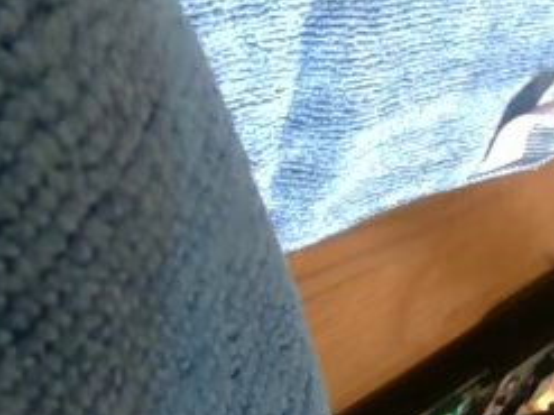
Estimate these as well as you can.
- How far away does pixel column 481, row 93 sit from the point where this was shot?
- Approximately 22.2 centimeters.
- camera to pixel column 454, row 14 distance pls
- Approximately 18.9 centimeters.
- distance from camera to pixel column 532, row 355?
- Approximately 36.6 centimeters.
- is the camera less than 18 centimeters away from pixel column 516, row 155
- Nope.
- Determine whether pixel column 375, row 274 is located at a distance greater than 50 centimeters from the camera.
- Nope.
